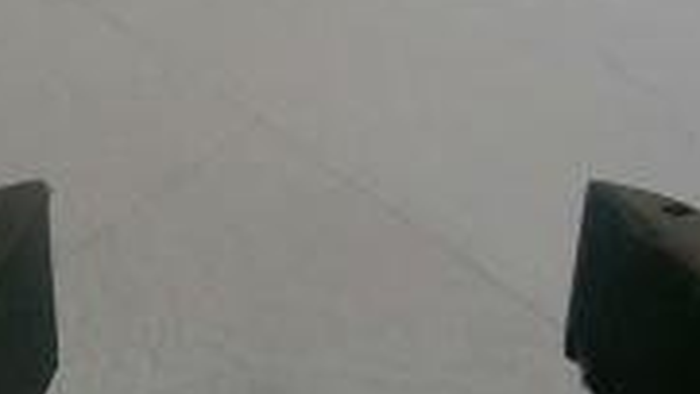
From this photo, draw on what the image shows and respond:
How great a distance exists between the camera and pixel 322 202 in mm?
173

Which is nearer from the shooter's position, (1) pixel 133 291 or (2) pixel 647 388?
(2) pixel 647 388

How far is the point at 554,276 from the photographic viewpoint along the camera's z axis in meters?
0.173

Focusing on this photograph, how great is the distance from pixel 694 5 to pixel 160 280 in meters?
0.177

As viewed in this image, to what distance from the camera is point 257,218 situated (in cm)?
16.7

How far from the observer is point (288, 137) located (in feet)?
0.602

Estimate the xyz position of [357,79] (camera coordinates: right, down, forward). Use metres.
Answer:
(0.001, -0.028, 0.201)

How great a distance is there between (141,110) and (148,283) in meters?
0.046

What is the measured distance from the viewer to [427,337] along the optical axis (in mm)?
156

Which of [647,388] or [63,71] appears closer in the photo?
[647,388]

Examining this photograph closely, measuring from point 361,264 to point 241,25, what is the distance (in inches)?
2.97

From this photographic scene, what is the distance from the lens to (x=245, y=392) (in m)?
0.141

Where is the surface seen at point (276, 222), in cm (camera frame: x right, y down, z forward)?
(-1.5, 0.5, 16.7)

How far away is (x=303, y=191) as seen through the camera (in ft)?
0.572

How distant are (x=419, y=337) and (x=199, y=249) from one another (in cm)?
4.4

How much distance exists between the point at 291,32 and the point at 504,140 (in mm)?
58

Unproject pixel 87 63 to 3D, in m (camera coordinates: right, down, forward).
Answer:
(-0.061, -0.031, 0.187)

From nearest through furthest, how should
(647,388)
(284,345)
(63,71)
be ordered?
(647,388) < (284,345) < (63,71)

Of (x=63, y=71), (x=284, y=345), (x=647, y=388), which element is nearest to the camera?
(x=647, y=388)

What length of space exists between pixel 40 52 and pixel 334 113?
0.227 ft

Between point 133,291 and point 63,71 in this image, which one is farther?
point 63,71

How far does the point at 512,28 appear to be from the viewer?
226 millimetres

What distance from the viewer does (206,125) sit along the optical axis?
0.181 metres
